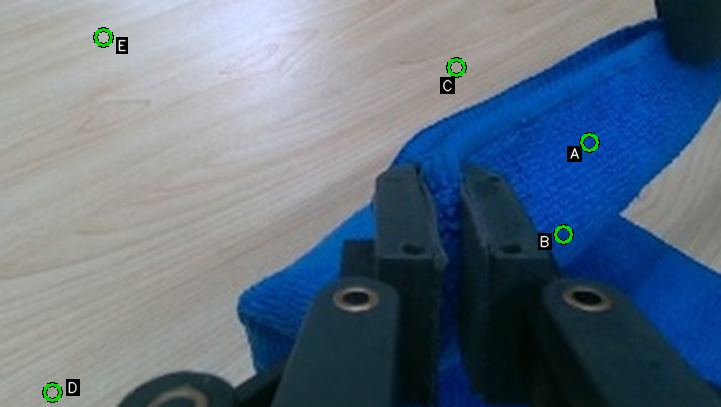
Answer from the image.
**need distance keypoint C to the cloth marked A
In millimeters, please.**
174 millimeters

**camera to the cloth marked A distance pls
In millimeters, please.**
126 millimeters

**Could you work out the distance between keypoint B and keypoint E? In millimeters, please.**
260 millimeters

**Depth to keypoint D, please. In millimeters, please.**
170 millimeters

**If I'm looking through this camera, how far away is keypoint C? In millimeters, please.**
291 millimeters

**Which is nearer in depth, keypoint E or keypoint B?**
keypoint B

